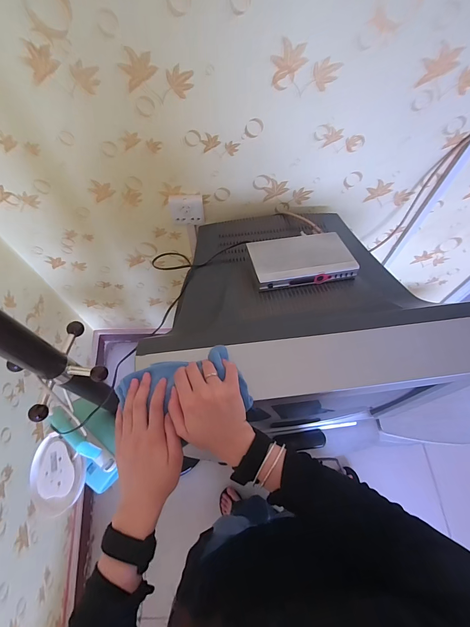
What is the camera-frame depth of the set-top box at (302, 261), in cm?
58.0
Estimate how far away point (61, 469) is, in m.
0.630
